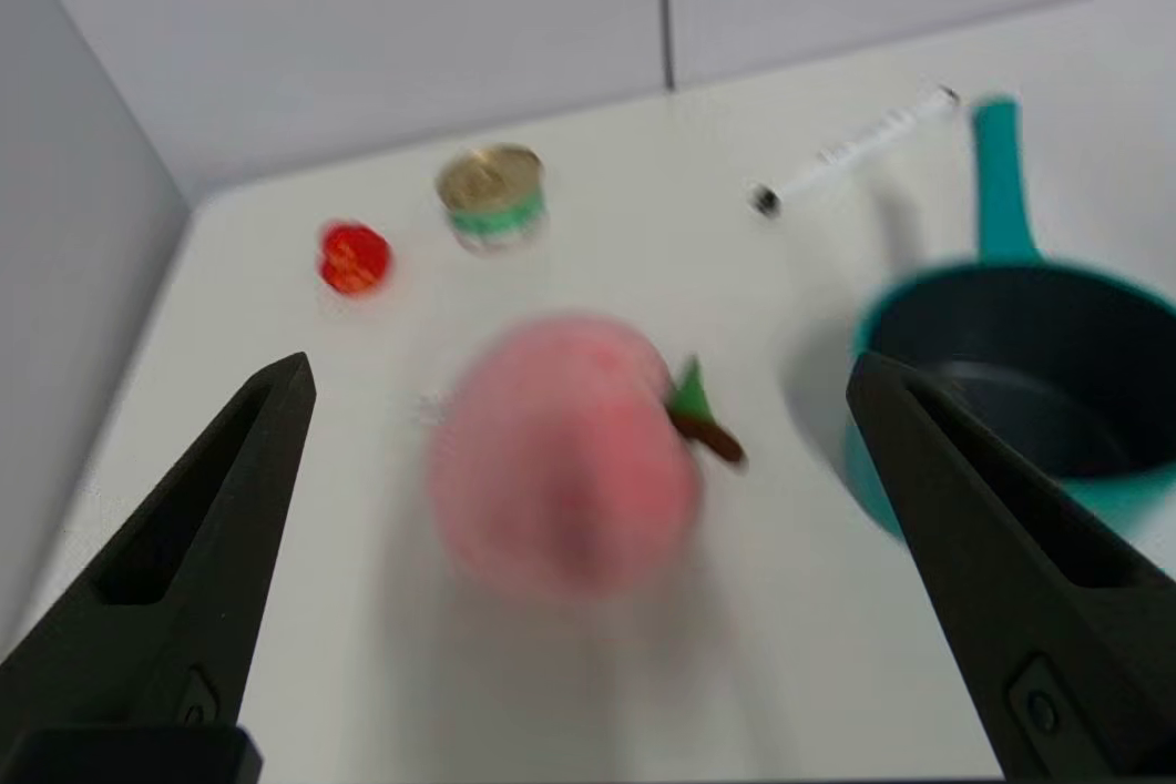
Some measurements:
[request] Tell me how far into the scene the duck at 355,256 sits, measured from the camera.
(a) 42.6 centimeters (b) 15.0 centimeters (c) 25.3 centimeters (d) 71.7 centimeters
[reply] a
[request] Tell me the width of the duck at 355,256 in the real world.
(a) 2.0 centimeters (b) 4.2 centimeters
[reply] b
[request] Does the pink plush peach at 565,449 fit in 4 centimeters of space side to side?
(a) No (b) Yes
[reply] a
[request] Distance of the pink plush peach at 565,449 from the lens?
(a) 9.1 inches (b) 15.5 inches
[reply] a
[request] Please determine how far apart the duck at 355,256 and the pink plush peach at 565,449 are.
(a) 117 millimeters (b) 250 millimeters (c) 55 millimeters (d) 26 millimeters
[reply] b
